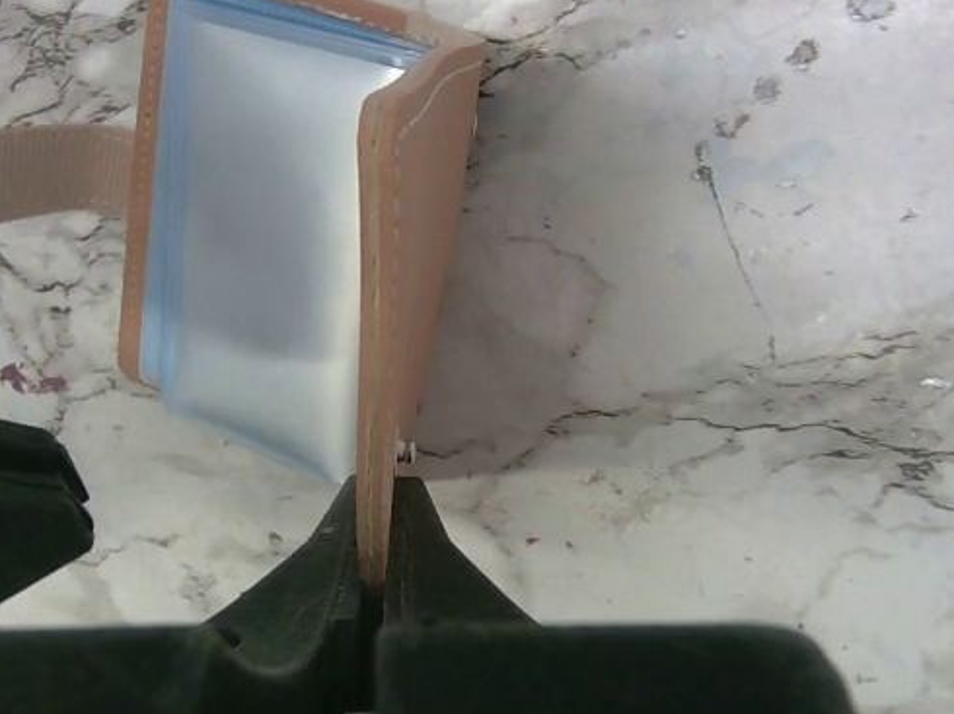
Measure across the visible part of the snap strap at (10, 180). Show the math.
Real span ≈ 1.8 cm
Edges: (5, 129), (15, 218)
Apparent span = √((15 − 5)² + (218 − 129)²) = 90 px
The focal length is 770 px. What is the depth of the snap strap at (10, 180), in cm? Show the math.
Depth = focal length × real span ÷ apparent span = 770 × 1.8 ÷ 90 = 15.4 cm
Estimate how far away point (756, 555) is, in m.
0.17
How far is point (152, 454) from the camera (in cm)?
21.4
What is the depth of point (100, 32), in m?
0.17
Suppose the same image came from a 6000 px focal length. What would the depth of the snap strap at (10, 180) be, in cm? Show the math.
Depth = focal length × real span ÷ apparent span = 6000 × 1.8 ÷ 90 = 120.0 cm
